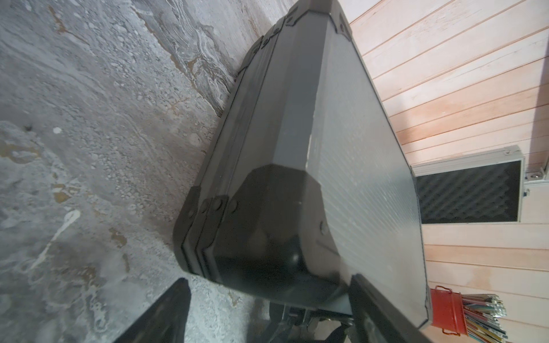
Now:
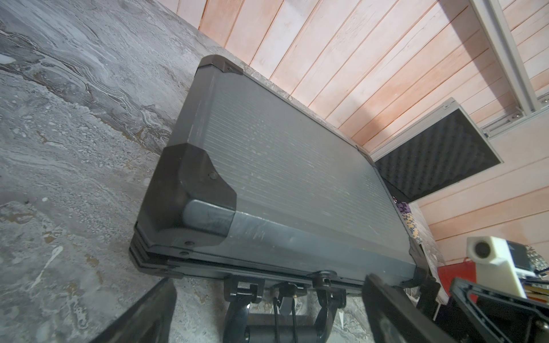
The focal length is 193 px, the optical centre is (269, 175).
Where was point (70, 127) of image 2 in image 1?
[101, 19]
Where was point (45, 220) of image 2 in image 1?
[57, 166]
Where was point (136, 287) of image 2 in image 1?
[169, 281]
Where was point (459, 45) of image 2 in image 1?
[535, 87]
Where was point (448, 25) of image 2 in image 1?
[540, 59]
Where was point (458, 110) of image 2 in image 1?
[519, 161]
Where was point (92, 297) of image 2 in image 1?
[115, 290]
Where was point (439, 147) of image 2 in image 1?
[471, 188]
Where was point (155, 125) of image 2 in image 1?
[211, 59]
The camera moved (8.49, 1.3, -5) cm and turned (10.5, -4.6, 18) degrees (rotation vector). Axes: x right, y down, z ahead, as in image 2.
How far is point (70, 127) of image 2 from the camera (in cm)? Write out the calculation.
In image 1: (101, 19)
Lens distortion: small, but non-square pixels can throw off triangulation
Estimated depth ≈ 19.5 cm
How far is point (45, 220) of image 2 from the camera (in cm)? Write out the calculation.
In image 1: (57, 166)
Lens distortion: small
With the camera's turn undone = (57, 166) rotated by (-10.5, 4.6, -18) degrees = (94, 262)
Shift in x = 94 − 45 = 49 px
Pixels from centre = 94 − 269 = -175 px
Depth = (focal length × move right − pixels from centre × move ahead) / shift = (193 × 8.49 − (-175) × (-5)) / 49 = (1638.57 − 875) / 49 = 763.57 / 49 = 15.6 cm
